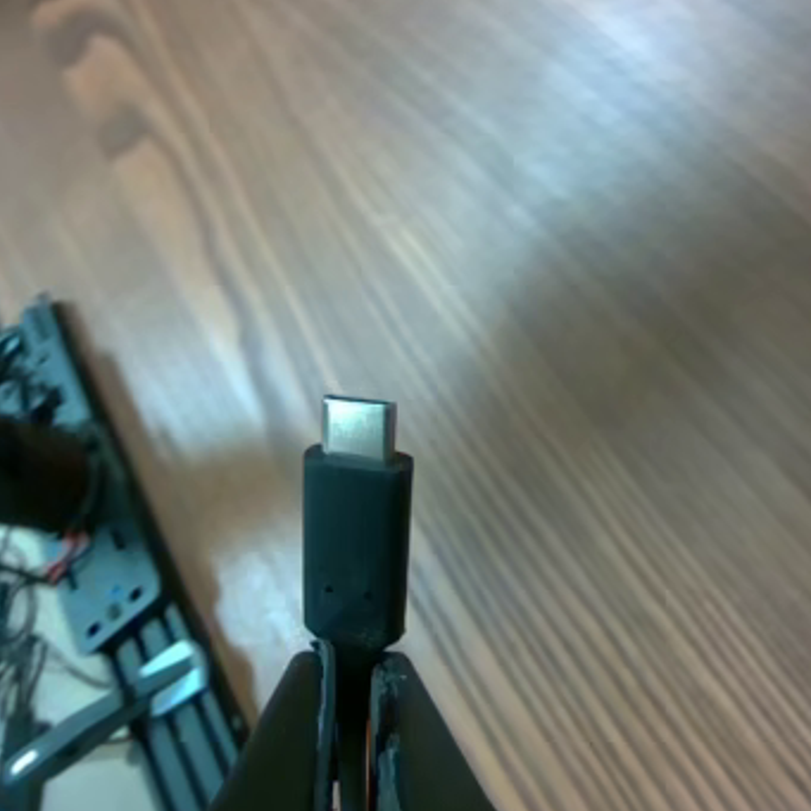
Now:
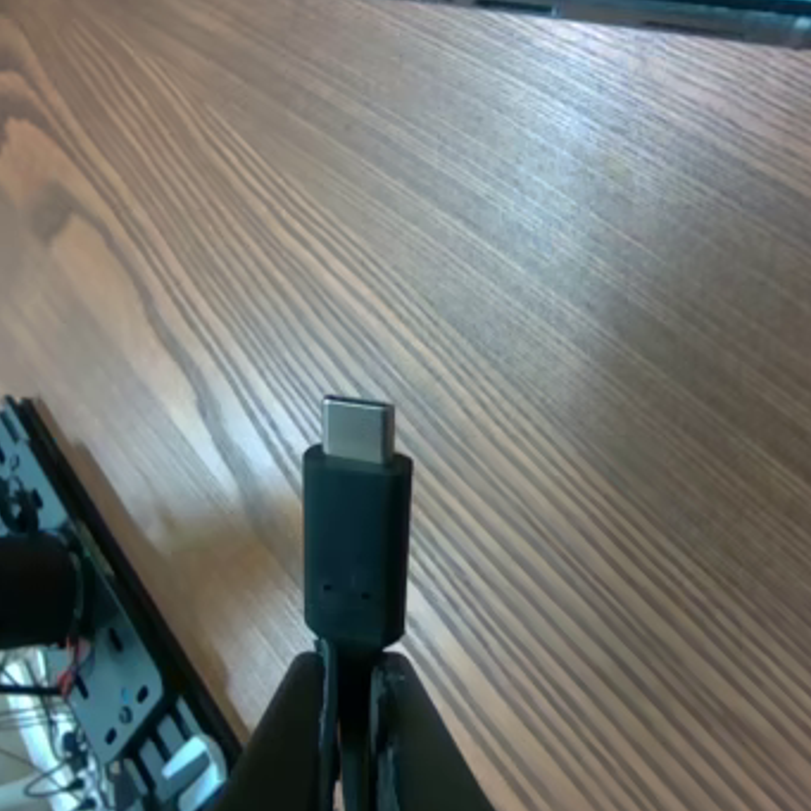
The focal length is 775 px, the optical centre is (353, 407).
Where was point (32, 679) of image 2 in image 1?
[20, 565]
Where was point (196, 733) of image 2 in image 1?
[182, 639]
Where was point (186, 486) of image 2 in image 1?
[213, 410]
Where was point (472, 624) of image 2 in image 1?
[473, 579]
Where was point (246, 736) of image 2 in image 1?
[226, 652]
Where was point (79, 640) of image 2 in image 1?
[80, 535]
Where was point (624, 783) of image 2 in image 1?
[590, 740]
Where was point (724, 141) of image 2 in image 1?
[789, 196]
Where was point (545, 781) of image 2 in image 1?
[516, 729]
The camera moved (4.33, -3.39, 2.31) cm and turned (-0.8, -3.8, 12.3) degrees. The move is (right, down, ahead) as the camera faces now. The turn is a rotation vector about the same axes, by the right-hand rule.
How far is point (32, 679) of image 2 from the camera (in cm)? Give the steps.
In image 1: (20, 565)
Lens distortion: small
With the camera's turn undone = (20, 565) rotated by (0.8, 3.8, -12.3) degrees = (118, 610)
Shift in x = 118 - 32 = 86 px
Pixels from centre = 118 - 353 = -235 px
Depth = (focal length × move right - pixels from centre × move ahead) / shift = (775 × 4.33 - (-235) × 2.31) / 86 = (3355.75 - (-542.85)) / 86 = 3898.6 / 86 = 45.3 cm
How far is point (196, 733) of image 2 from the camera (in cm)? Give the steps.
In image 1: (182, 639)
Lens distortion: small
With the camera's turn undone = (182, 639) rotated by (0.8, 3.8, -12.3) degrees = (287, 650)
Shift in x = 287 - 196 = 91 px
Pixels from centre = 287 - 353 = -66 px
Depth = (focal length × move right - pixels from centre × move ahead) / shift = (775 × 4.33 - (-66) × 2.31) / 91 = (3355.75 - (-152.46)) / 91 = 3508.21 / 91 = 38.6 cm
